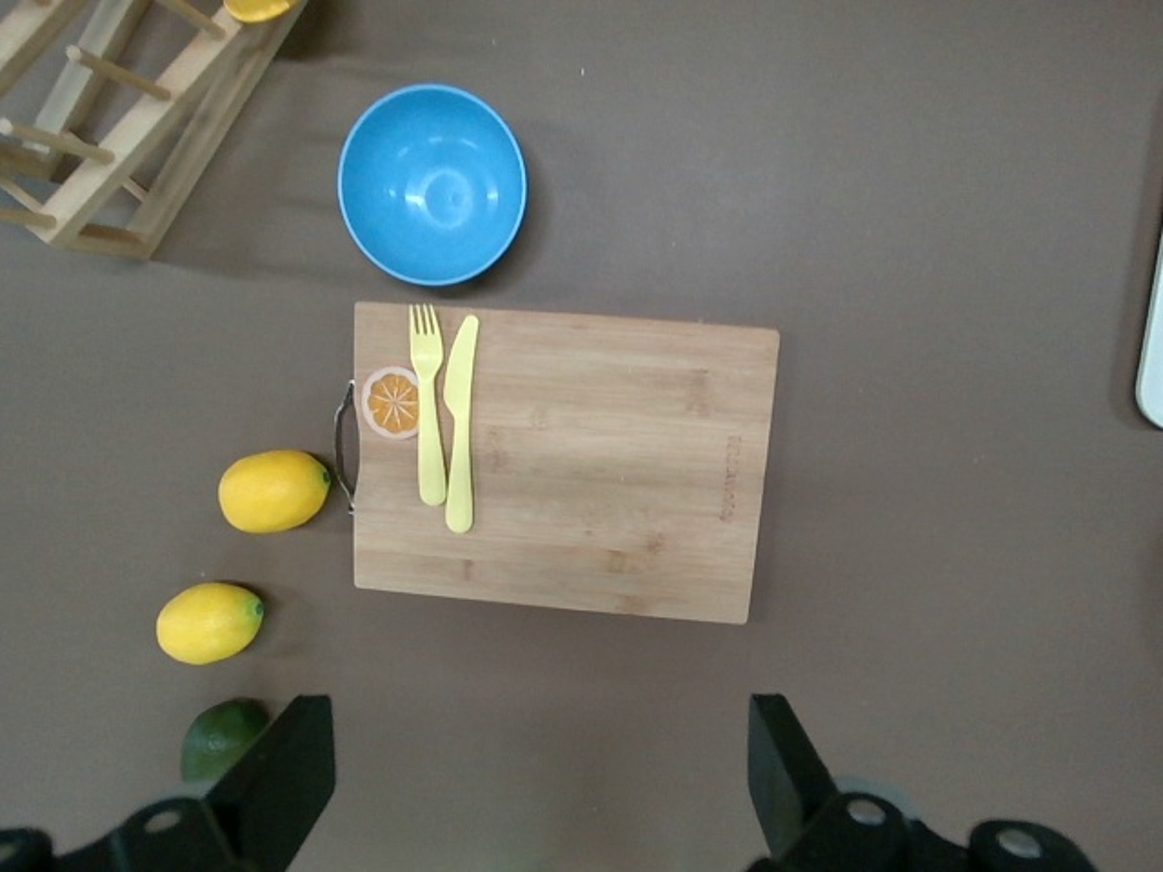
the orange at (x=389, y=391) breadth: 1.7 inches
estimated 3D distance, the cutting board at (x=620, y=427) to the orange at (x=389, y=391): 7.2 inches
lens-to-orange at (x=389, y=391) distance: 21.7 inches
